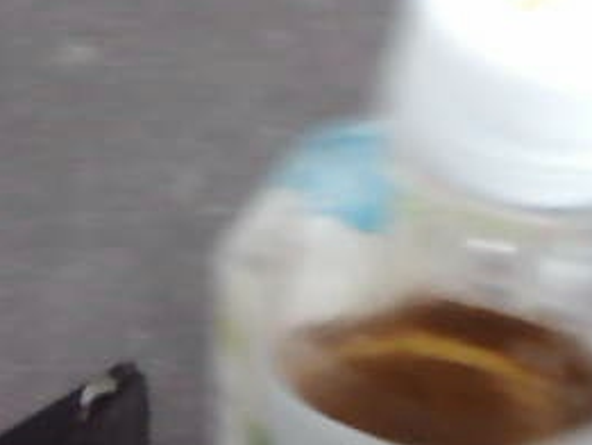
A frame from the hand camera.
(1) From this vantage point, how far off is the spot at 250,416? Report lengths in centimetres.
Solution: ~13.4 centimetres
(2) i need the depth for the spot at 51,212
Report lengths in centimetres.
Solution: ~36.6 centimetres
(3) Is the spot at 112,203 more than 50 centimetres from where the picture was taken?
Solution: no
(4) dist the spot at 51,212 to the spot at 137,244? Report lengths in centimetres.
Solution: ~3.2 centimetres
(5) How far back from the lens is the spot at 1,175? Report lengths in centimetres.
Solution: ~37.6 centimetres
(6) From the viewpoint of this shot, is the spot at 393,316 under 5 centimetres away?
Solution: no
